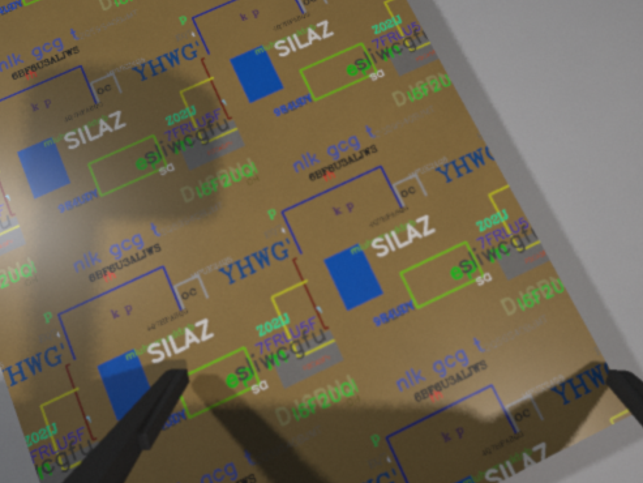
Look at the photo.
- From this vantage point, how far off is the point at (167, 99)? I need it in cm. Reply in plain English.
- The camera sees the point at (167, 99) at a depth of 13.2 cm.
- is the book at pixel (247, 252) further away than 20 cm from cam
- Nope
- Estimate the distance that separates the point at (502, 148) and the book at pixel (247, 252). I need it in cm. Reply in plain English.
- From the point at (502, 148) to the book at pixel (247, 252) it is 8.7 cm.
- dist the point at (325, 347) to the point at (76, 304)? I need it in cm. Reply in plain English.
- A straight line from the point at (325, 347) to the point at (76, 304) would be 7.0 cm long.
